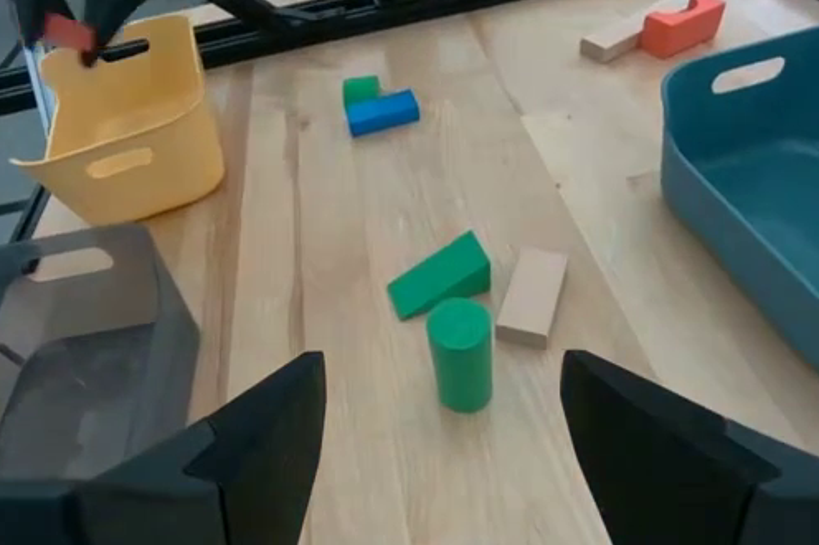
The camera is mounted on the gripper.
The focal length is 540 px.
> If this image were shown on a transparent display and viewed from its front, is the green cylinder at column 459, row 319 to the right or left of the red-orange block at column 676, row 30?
left
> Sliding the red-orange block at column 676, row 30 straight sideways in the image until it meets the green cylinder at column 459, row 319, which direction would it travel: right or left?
left
